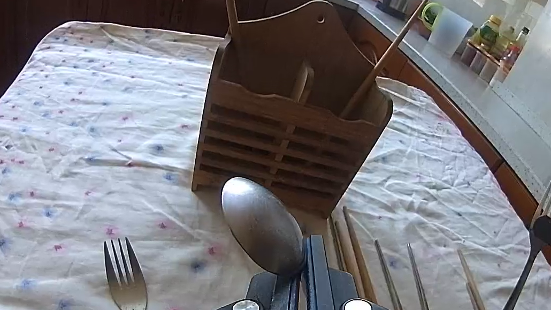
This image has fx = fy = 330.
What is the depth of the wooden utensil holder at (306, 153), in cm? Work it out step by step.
True size ~ 14.6 cm
Edge pixels: (208, 85), (387, 121)
Apparent size = sqrt((387 - 208)**2 + (121 - 85)**2) = 183 px
Distance from the camera = focal length * true size / apparent size = 330 * 14.6 / 183 = 26.3 cm
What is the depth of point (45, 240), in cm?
19.9
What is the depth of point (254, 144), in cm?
27.3
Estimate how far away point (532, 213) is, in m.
0.510
